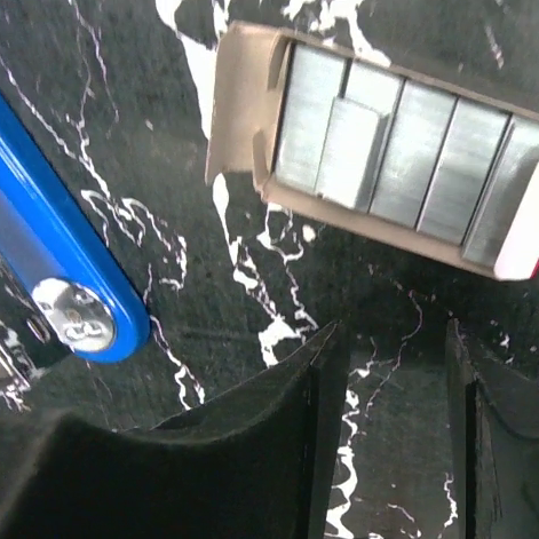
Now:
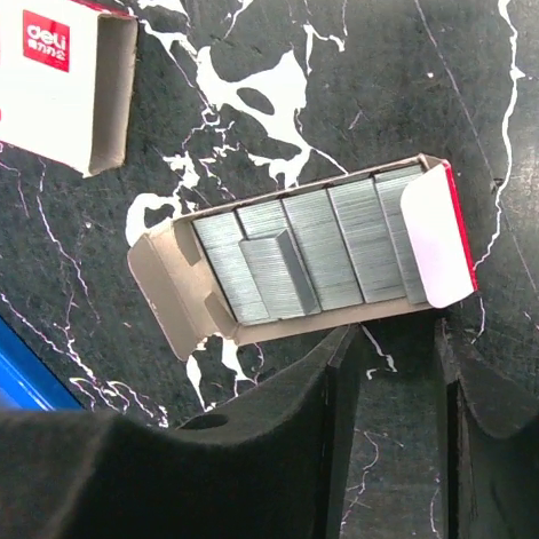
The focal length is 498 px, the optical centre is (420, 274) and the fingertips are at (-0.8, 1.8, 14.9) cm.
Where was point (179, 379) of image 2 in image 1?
[203, 202]
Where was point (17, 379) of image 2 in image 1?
[24, 183]
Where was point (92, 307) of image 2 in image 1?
[110, 97]
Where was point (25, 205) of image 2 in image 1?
out of view
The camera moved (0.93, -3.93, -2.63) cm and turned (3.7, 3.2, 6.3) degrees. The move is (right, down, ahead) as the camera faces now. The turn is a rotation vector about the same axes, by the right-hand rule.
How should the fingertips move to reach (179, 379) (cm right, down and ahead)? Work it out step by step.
Match in image 1: (203, 202)
Lens distortion: small
With the camera's turn undone = (203, 202) rotated by (-3.7, -3.2, -6.3) degrees = (165, 259)
Shift in y = 259 - 379 = -120 px
Pixels from centre = 259 - 274 = -15 px
Depth = (focal length * move down - pixels from centre * move ahead) / shift = (498 * (-3.93) - (-15) * (-2.63)) / (-120) = (-1957.14 - 39.45) / (-120) = -1996.59 / (-120) = 16.6 cm
Right of the camera = (x - centre x) * depth / focal length = (179 - 420) * 16.6 / 498 = -8.0 cm
Down from the camera = (y - centre y) * depth / focal length = (379 - 274) * 16.6 / 498 = 3.5 cm
From the fingertips = (right, down, depth) - fingertips = (-8.0, 3.5, 16.6) - (-0.8, 1.8, 14.9) = (-7.2, 1.7, 1.7) cm
Between the fingers? no
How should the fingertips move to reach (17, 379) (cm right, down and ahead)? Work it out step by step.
Match in image 1: (24, 183)
Lens distortion: small
With the camera's turn undone = (24, 183) rotated by (-3.7, -3.2, -6.3) degrees = (-27, 259)
Shift in y = 259 - 379 = -120 px
Pixels from centre = 259 - 274 = -15 px
Depth = (focal length * move down - pixels from centre * move ahead) / shift = (498 * (-3.93) - (-15) * (-2.63)) / (-120) = (-1957.14 - 39.45) / (-120) = -1996.59 / (-120) = 16.6 cm
Right of the camera: about -13.6 cm
Down from the camera: about 3.6 cm
From the fingertips = (right, down, depth) - fingertips = (-13.6, 3.6, 16.6) - (-0.8, 1.8, 14.9) = (-12.8, 1.8, 1.7) cm
Between the fingers? no
